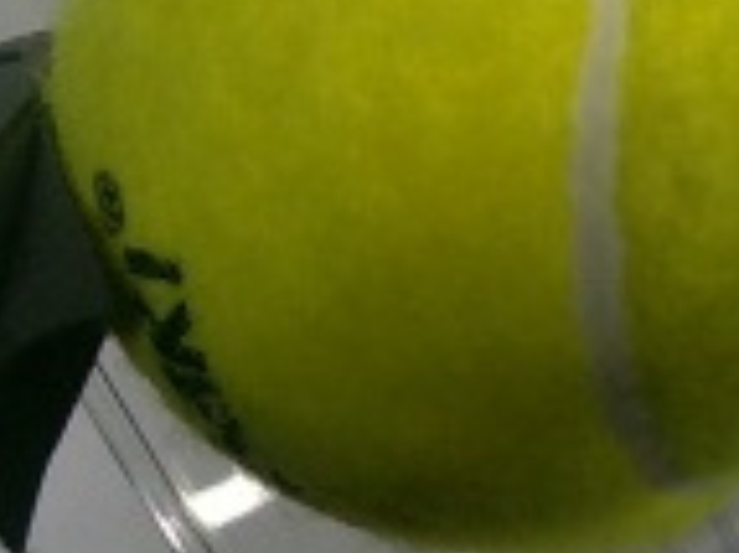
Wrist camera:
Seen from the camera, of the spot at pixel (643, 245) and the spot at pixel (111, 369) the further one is the spot at pixel (111, 369).
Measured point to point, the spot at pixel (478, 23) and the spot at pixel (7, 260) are 0.043 meters apart.
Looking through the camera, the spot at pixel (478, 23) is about 0.066 meters away.
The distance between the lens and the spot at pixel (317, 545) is 0.211 meters.
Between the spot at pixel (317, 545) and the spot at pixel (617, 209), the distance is 0.155 meters.
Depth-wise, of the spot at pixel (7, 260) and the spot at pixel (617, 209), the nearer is the spot at pixel (617, 209).
